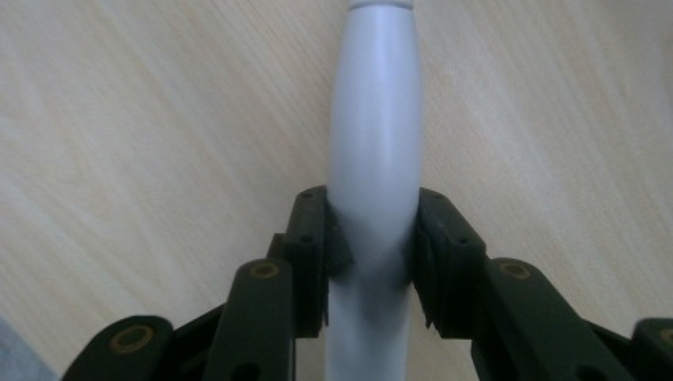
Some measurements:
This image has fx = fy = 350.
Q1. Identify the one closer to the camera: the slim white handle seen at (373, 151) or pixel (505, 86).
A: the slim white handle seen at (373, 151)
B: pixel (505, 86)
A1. A

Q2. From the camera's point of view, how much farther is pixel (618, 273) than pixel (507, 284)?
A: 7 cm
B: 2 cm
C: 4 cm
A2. A

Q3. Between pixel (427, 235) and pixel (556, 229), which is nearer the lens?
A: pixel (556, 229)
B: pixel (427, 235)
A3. B

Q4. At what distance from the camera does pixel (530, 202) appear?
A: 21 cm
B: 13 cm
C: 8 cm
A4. B

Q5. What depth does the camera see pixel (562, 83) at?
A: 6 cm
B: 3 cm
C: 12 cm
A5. C

